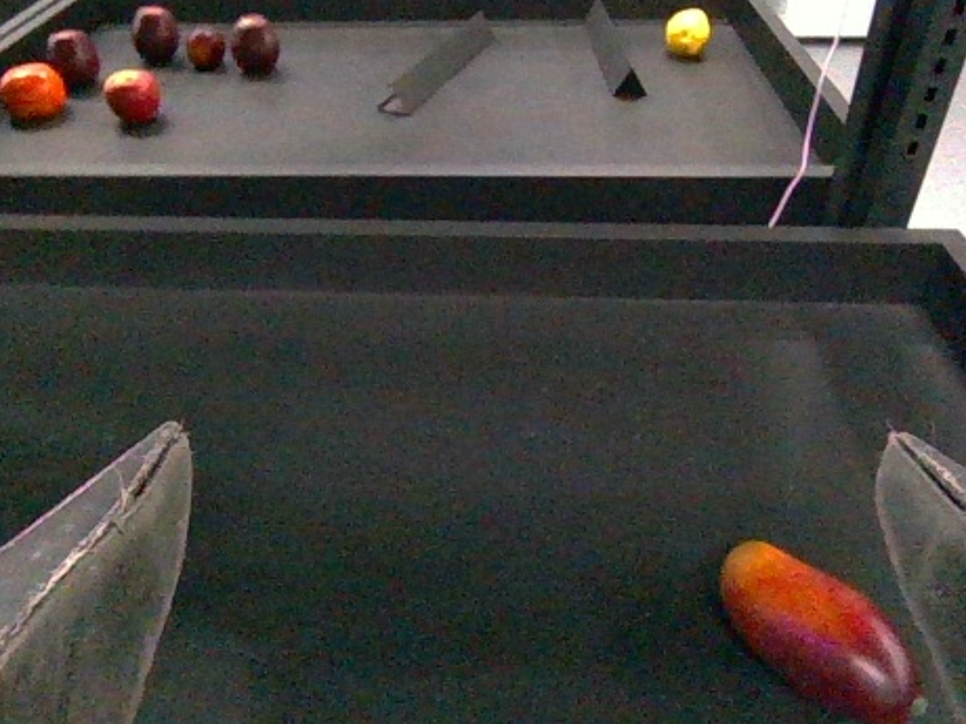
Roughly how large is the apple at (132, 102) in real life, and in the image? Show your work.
True size ~ 7.5 cm
Opposite edges: (132, 70), (132, 124)
Apparent size = 124 - 70 = 54 px
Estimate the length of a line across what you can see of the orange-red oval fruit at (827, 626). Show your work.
True size ~ 6.7 cm
Opposite edges: (782, 675), (860, 592)
Apparent size = sqrt((860 - 782)**2 + (675 - 592)**2) = 114 px
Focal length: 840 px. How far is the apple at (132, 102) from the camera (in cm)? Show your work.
Depth = focal length * true size / apparent size = 840 * 7.5 / 54 = 116.7 cm
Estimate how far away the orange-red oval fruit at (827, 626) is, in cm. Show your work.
Depth = focal length * true size / apparent size = 840 * 6.7 / 114 = 49.4 cm
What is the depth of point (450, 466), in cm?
64.3
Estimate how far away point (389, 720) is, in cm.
47.9
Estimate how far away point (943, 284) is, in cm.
75.7
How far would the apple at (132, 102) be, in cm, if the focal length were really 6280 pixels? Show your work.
Depth = focal length * true size / apparent size = 6280 * 7.5 / 54 = 872.2 cm
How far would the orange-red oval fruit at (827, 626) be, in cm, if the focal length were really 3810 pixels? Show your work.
Depth = focal length * true size / apparent size = 3810 * 6.7 / 114 = 223.9 cm
